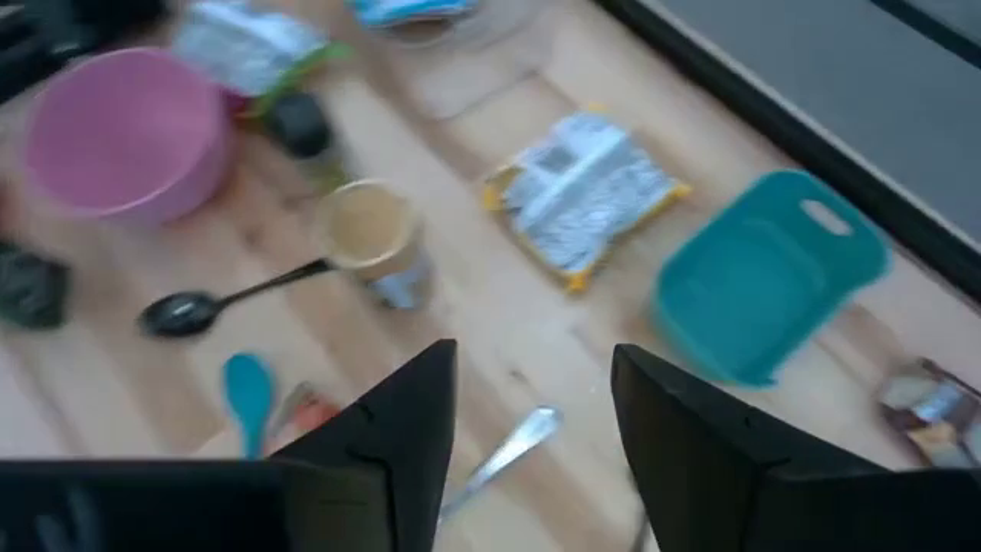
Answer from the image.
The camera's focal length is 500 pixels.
**Question:** Which vertical direction in the image is the metal utensil at column 540, row 427 from the black spoon at column 181, row 315? Answer up or down.
**Answer:** Down.

**Question:** The metal utensil at column 540, row 427 stays put; if you carried the black spoon at column 181, row 315 there, would you move it right or left across the image?
**Answer:** Right.

**Question:** Does a 0.2 m forward stroke of the gripper leave the fingertips short of the black spoon at column 181, row 315?
**Answer:** Yep.

